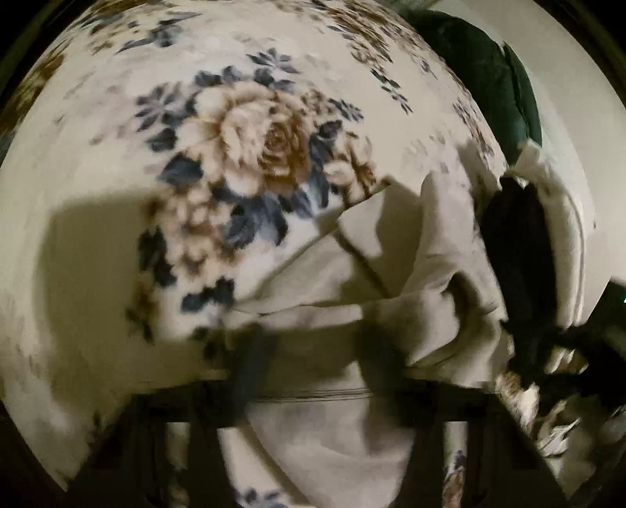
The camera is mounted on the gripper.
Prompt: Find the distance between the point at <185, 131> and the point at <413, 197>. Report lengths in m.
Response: 0.170 meters.

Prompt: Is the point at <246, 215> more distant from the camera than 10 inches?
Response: No.

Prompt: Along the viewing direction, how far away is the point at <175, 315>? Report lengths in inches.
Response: 3.8 inches.

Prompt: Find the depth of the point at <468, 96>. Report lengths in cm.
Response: 50.2 centimeters.

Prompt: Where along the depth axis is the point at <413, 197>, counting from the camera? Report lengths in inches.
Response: 7.0 inches.

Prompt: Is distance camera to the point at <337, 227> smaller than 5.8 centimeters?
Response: No.

